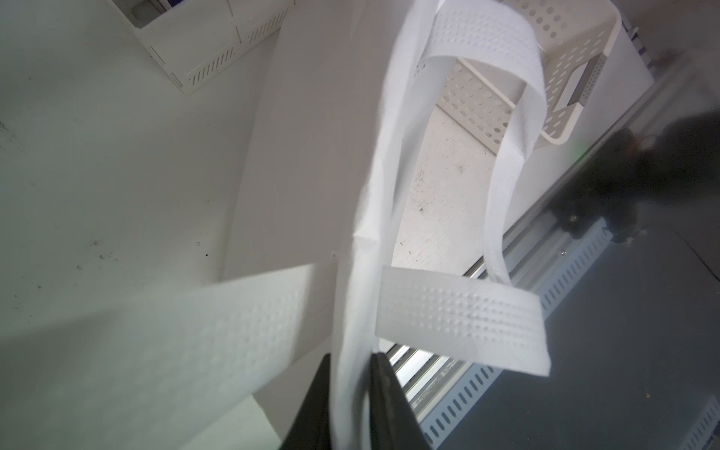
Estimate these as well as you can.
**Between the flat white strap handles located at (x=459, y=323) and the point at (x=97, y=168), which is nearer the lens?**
flat white strap handles located at (x=459, y=323)

